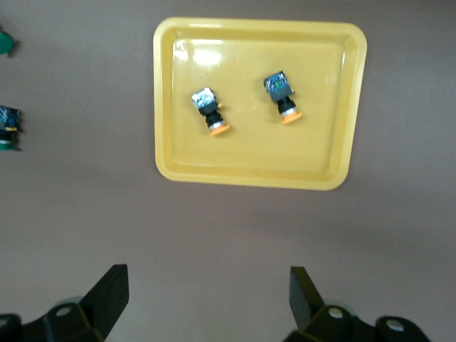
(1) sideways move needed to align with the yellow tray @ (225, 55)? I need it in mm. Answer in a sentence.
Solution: Compared with the fingertips, the yellow tray sits off to the side by 7 mm right.
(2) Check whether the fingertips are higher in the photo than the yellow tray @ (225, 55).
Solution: No.
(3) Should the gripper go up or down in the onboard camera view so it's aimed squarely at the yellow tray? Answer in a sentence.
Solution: In my own camera frame, to point at the yellow tray I have to go up.
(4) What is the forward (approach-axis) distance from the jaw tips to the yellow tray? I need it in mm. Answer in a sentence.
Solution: Ignoring sideways offset, the yellow tray is ahead of the fingertips along the gripper's axis by 328 mm.
